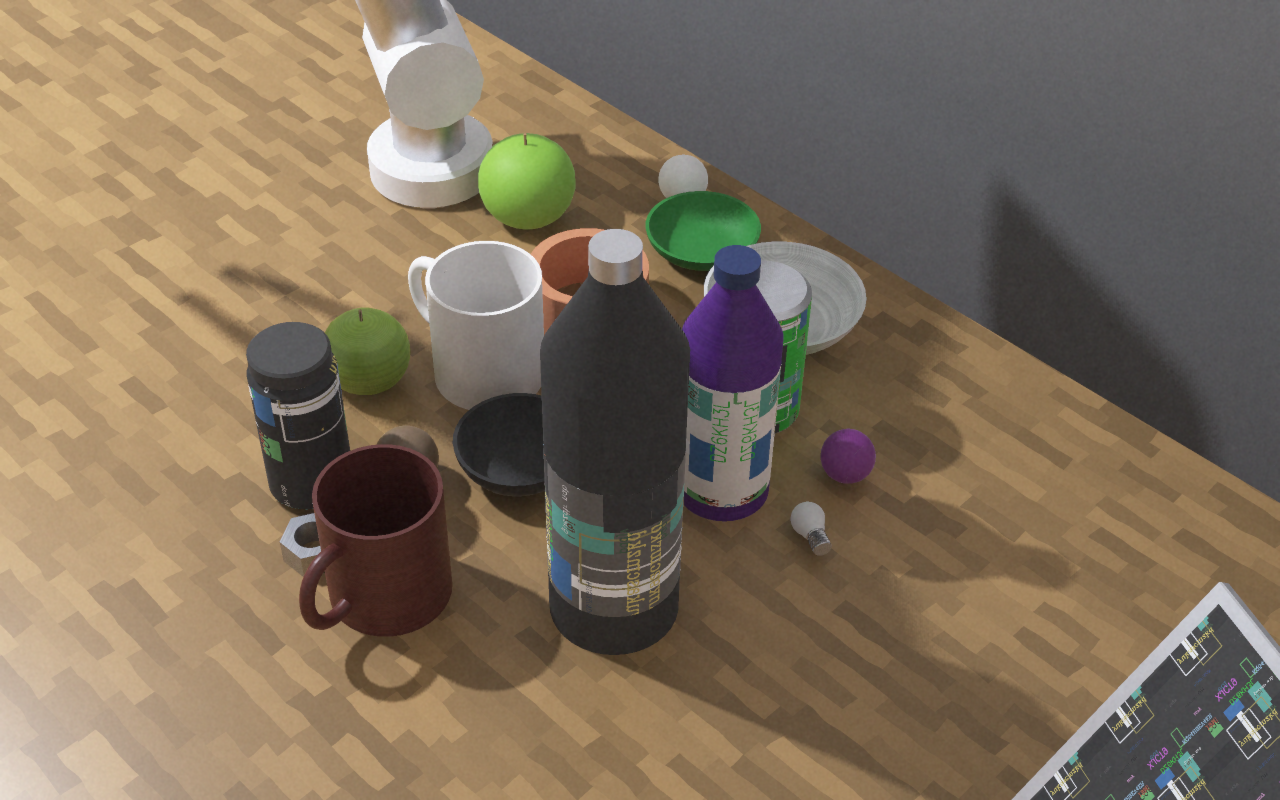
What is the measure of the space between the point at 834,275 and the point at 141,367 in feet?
1.807

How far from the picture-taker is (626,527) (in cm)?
104.0

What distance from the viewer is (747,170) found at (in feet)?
5.981

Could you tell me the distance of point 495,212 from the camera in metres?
1.420

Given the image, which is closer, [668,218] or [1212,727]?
[1212,727]

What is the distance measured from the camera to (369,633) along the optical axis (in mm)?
1135

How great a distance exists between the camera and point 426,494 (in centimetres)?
114.1

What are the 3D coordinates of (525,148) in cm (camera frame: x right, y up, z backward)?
(-9.4, 20.7, -140.5)

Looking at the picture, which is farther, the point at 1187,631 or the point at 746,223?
the point at 746,223

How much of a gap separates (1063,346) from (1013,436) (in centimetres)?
36.2

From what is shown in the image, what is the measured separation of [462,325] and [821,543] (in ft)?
0.989

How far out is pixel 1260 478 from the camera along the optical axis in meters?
1.515

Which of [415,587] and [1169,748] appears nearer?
[1169,748]

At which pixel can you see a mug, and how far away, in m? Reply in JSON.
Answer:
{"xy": [383, 566], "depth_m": 1.086}

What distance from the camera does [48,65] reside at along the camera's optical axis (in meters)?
1.619

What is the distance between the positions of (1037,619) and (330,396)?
50.2cm

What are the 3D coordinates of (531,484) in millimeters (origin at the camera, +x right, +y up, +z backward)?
(-76, -59, -1192)

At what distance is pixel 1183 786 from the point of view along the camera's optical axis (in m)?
0.928

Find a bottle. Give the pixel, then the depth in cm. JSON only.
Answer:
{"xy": [614, 454], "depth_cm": 99.4}
